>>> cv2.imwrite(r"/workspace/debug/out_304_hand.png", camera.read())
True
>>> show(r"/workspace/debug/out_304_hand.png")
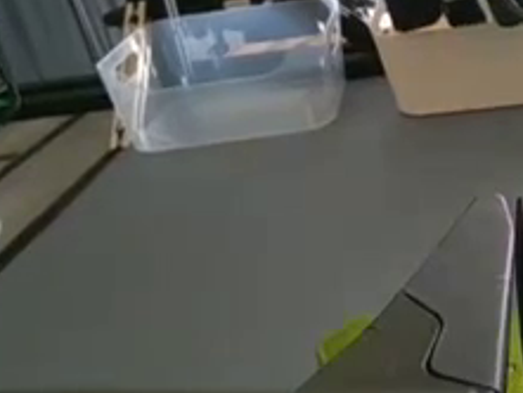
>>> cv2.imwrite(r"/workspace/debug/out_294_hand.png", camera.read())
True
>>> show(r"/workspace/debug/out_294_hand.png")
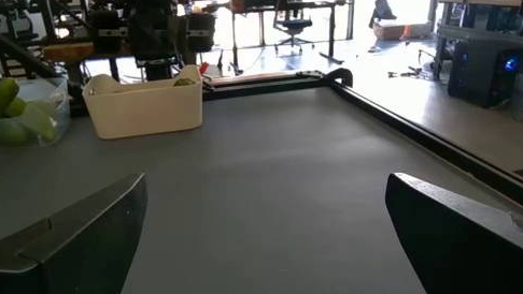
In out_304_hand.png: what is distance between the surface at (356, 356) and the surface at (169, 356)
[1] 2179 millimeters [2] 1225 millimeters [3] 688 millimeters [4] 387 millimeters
4
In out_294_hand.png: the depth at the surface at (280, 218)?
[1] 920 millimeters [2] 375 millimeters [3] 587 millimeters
2
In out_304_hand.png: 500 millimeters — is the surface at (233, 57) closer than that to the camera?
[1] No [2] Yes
1
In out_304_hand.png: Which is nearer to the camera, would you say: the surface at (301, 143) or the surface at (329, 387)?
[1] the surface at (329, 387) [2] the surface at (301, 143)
1
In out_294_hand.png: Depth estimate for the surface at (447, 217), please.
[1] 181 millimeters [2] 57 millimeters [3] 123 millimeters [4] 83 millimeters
4
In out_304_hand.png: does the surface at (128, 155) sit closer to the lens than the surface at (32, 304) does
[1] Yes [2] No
2
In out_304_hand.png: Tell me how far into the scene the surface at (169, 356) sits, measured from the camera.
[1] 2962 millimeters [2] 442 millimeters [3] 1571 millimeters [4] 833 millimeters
2
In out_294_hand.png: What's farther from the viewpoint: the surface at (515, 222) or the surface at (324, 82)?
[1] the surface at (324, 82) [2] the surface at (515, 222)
1
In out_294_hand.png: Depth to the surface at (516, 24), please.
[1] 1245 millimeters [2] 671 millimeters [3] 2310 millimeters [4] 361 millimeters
3
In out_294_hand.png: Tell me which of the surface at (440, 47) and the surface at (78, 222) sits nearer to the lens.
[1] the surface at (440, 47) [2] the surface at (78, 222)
2
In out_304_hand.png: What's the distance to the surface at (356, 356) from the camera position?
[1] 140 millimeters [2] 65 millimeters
2
